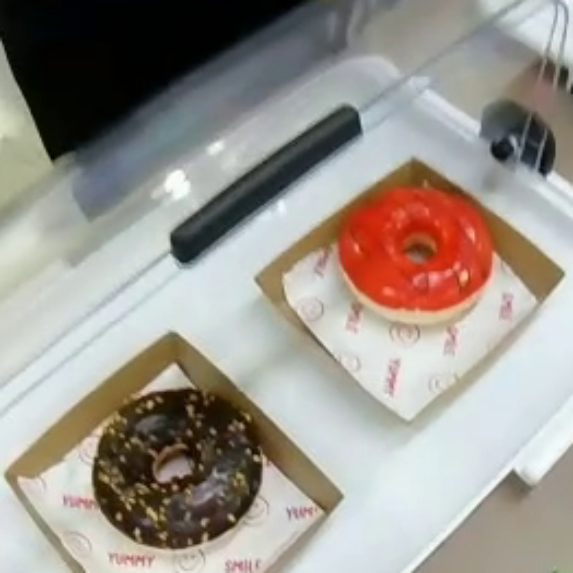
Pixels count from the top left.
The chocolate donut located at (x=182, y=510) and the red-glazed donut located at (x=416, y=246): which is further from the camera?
red-glazed donut
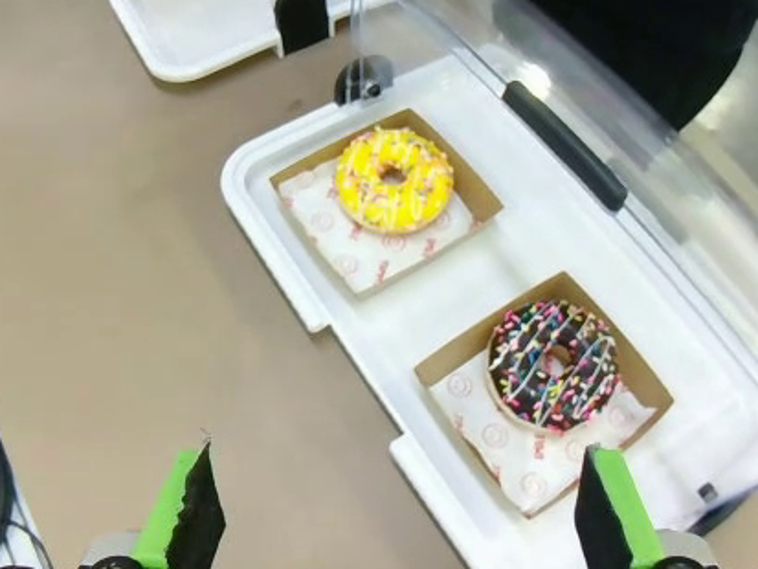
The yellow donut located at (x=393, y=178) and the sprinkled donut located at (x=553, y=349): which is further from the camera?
yellow donut
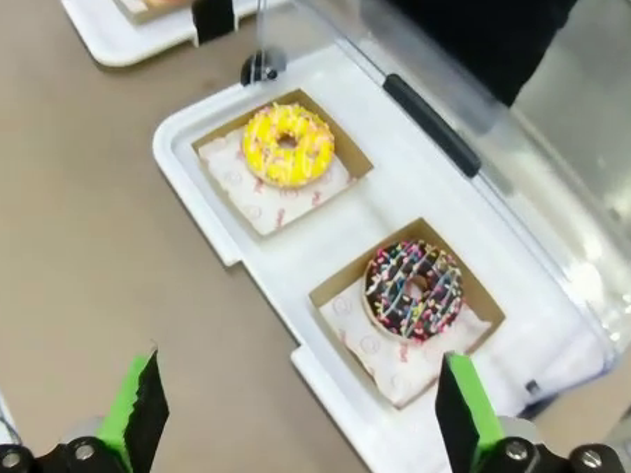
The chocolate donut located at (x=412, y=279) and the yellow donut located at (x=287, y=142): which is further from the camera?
yellow donut
